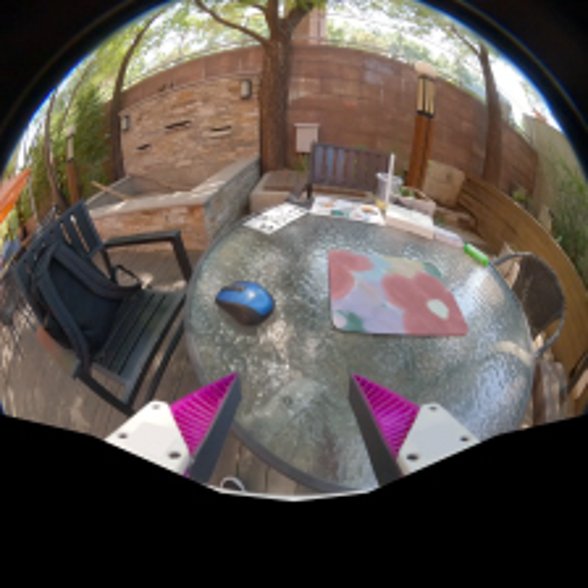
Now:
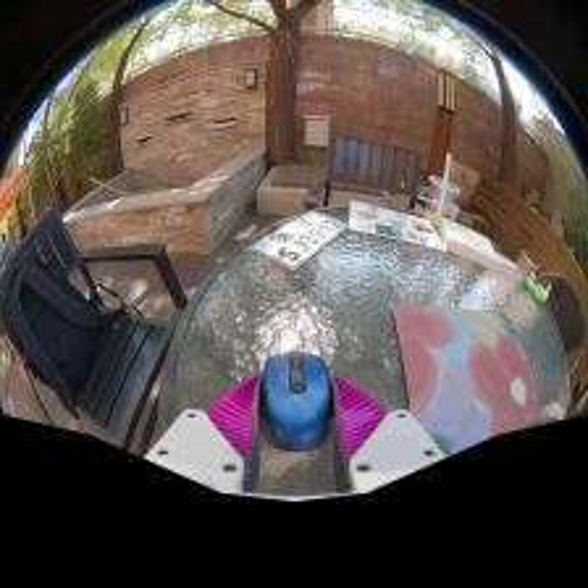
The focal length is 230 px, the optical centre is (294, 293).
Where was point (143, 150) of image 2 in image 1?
[143, 157]
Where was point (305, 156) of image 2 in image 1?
[296, 162]
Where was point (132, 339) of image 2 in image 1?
[147, 307]
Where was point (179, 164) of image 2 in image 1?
[178, 169]
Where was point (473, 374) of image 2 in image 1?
[385, 288]
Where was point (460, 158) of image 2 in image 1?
[444, 159]
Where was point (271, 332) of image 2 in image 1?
[253, 261]
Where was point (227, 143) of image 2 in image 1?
[223, 150]
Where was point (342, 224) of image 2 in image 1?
[305, 210]
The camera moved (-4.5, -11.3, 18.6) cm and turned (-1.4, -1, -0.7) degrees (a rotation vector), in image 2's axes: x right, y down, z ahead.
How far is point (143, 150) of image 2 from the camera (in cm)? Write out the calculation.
Match in image 1: (143, 157)
Lens distortion: too large to triangulate
Depth ~ 248.4 cm
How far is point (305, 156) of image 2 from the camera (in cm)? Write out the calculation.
Match in image 1: (296, 162)
Lens distortion: too large to triangulate
Depth ~ 277.3 cm
